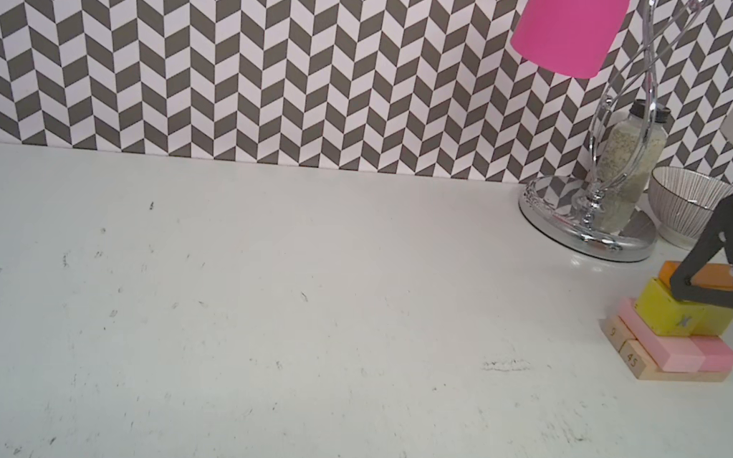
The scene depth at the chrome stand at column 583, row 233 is 51.8 centimeters.
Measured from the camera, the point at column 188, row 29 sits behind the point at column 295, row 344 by 15.6 centimeters.
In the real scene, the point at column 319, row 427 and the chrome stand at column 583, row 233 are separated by 36.3 centimeters, point to point.
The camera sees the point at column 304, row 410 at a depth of 29.0 centimeters.
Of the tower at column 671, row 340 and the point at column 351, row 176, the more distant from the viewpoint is the point at column 351, row 176.
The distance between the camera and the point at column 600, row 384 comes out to 35.8 centimeters.
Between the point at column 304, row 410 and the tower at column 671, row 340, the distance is 27.5 centimeters.
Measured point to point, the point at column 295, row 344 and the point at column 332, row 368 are 3.0 centimeters apart.
